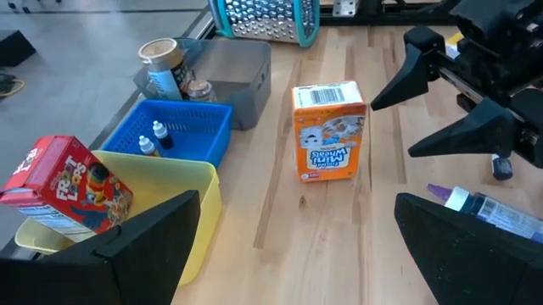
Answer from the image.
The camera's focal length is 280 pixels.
Query: Given the gripper's current pointing direction, how far ahead of the fingertips is the small orange snack box seen at <328, 106> (mm)? Format: JSON
Result: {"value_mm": 171}
Query: Given the gripper's current pointing direction, how far ahead of the fingertips is the red snack box seen at <63, 189> (mm)? Format: JSON
Result: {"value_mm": 138}
Query: What's the left-right separation from the fingertips to the small orange snack box seen at <328, 106> (mm)? Format: JSON Use signs: + is left.
Result: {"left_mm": -42}
Query: How far sideways must you move the gripper to be aligned with the red snack box seen at <63, 189> (mm)? Format: JSON Use signs: + is left.
Result: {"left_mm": 214}
Query: The small orange snack box seen at <328, 106>: how far above or below the gripper axis, as the wrist camera sees it (mm)? Format: JSON Positive means up.
Result: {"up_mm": 9}
